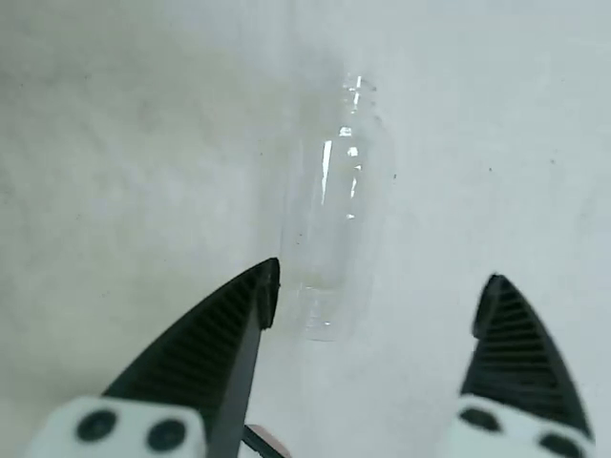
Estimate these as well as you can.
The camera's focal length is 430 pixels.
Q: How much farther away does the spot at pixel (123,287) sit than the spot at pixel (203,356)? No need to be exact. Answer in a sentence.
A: The spot at pixel (123,287) sits deeper in the scene than the spot at pixel (203,356), by 13 cm.
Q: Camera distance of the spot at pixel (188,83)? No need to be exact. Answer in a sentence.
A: The camera is separated from the spot at pixel (188,83) by 18 cm.
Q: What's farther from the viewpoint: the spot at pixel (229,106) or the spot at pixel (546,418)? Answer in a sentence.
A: Between the spot at pixel (546,418) and the spot at pixel (229,106), the one that lies farther from the camera is the spot at pixel (229,106).
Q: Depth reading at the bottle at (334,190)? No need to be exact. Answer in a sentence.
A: Seen from the camera, the bottle at (334,190) lies at a depth of 20 cm.
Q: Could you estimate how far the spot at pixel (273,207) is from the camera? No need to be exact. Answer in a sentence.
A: The range from the camera to the spot at pixel (273,207) is 20 cm.
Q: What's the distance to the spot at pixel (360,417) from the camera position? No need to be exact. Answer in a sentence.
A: The camera depth at the spot at pixel (360,417) is 25 cm.
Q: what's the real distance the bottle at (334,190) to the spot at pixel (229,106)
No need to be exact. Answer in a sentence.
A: The distance of the bottle at (334,190) from the spot at pixel (229,106) is about 6 cm.
